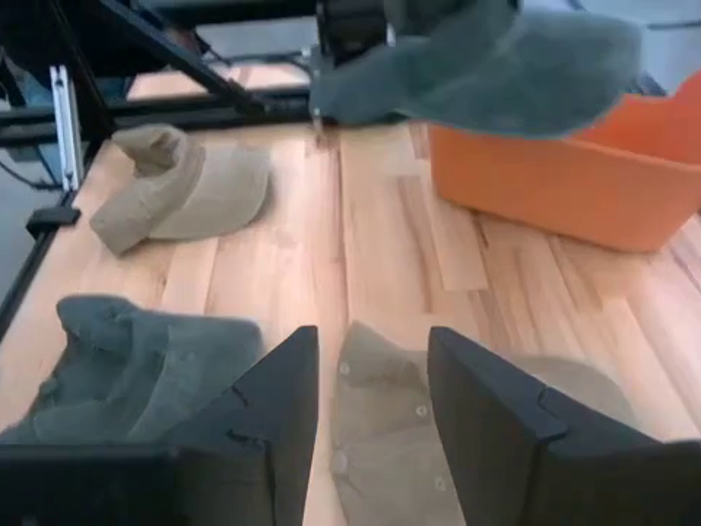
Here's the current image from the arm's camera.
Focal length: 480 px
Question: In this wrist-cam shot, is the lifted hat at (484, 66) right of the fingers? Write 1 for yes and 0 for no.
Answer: 1

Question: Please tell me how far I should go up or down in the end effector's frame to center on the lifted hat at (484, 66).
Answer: 0.069 m up

